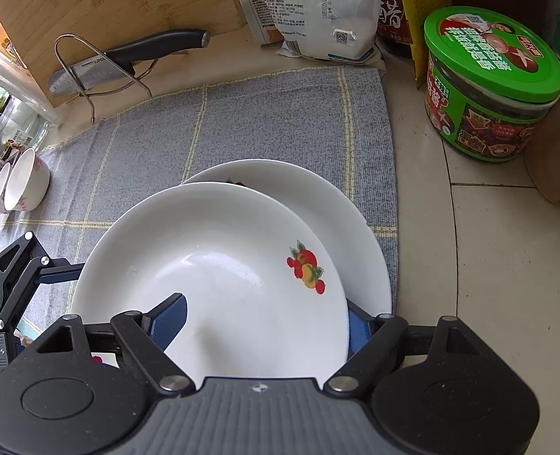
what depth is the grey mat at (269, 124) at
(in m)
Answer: In this image, the depth of the grey mat at (269, 124) is roughly 0.240m.
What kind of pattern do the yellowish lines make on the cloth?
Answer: Checked
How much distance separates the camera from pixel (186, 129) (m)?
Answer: Pixel (186, 129) lies at roughly 0.272m from the camera.
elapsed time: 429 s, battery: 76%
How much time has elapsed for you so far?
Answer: 429 seconds
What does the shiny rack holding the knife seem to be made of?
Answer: Metal wire
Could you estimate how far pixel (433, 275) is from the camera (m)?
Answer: From where the picture was taken, pixel (433, 275) is about 0.165m away.
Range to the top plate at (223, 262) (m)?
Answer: The top plate at (223, 262) has a depth from the camera of 0.158m.
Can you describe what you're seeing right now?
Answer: I see two white plates, one overlapping the other, on a grey-blue cloth in front of my black gripper, with a black-handled knife on a wire rack and a green-lidded container further back.
